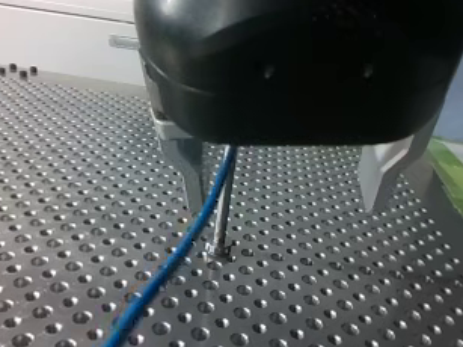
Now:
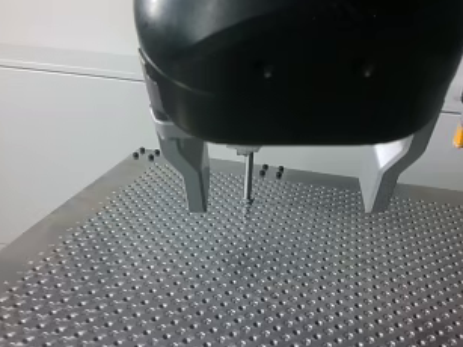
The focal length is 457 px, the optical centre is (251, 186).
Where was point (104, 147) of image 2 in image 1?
out of view
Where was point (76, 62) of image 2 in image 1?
out of view
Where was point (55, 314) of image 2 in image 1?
out of view
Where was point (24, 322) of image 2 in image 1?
out of view
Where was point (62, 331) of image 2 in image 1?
out of view
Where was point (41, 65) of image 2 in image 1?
out of view
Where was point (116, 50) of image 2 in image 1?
out of view
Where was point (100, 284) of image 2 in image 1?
out of view
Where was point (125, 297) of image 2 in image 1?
out of view
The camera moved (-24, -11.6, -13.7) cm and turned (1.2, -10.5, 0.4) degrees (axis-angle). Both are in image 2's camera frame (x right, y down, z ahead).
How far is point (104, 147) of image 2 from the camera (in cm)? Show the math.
In image 1: out of view, so can't triangulate
Depth ≈ 146.6 cm
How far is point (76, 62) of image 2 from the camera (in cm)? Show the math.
In image 1: out of view, so can't triangulate
Depth ≈ 143.4 cm
